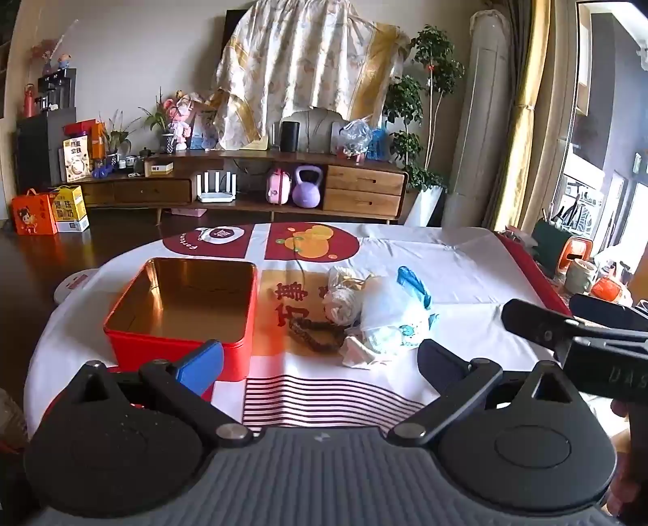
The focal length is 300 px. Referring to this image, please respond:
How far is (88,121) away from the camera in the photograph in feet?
5.116

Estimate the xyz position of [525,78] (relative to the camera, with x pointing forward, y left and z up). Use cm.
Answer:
(126.6, -126.4, 118.4)

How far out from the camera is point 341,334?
0.415 metres

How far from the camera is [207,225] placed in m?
1.876

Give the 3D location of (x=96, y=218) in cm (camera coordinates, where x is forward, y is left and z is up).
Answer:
(180.8, 168.7, 39.0)

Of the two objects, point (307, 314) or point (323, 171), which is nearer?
point (307, 314)

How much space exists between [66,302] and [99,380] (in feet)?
1.614

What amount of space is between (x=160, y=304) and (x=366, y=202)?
1.625m

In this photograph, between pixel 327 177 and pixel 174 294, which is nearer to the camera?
pixel 174 294

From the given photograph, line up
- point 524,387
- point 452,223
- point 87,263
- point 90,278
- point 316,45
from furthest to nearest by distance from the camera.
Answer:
point 452,223, point 316,45, point 87,263, point 90,278, point 524,387

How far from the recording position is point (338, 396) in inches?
13.03

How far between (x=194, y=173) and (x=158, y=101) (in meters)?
0.664

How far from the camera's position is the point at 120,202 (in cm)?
168.7

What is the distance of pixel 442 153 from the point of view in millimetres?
1917

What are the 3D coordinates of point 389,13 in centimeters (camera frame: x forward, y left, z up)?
(150.2, -47.7, 178.2)

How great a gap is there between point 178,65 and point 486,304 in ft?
7.299

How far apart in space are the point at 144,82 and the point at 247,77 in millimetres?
795

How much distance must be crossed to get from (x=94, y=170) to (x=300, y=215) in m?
1.568

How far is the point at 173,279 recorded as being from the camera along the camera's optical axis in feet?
1.500

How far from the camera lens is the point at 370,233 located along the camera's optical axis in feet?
2.553

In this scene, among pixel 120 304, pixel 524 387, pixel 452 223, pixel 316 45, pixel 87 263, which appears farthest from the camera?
pixel 452 223

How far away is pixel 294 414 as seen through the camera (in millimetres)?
301

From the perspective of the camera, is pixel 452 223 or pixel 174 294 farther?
pixel 452 223
